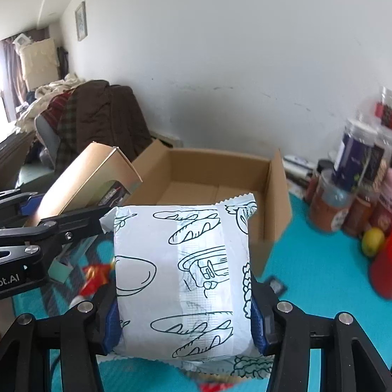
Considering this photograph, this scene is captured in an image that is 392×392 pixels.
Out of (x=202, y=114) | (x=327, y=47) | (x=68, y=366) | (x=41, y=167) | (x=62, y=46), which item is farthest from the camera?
(x=62, y=46)

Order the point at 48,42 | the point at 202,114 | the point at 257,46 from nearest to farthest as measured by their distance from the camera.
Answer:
1. the point at 257,46
2. the point at 202,114
3. the point at 48,42

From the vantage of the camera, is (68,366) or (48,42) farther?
(48,42)

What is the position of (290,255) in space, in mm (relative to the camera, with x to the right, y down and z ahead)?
(170, 103, 351)

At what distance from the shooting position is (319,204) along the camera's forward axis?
1.213 feet

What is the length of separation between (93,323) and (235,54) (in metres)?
0.736

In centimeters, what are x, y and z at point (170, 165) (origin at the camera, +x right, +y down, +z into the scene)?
(-5.9, -7.1, 50.8)

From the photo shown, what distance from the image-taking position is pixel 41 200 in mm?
139

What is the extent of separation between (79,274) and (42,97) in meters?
1.878

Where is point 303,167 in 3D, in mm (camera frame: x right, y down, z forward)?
(286, -77, 524)

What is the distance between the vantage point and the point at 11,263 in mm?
62

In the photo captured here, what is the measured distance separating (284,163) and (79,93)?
2.605 ft

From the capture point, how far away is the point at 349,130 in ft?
0.911

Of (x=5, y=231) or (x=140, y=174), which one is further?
(x=140, y=174)

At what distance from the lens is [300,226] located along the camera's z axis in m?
0.409

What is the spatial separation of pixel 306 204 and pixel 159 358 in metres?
0.484

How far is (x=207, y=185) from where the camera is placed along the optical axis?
514 mm

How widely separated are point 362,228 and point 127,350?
0.476 m

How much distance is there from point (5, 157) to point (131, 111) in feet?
2.020

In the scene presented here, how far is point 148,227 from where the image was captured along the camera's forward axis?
0.307 ft

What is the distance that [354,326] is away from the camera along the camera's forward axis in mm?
54

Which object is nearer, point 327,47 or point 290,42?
point 327,47

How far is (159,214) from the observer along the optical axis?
9.7 centimetres
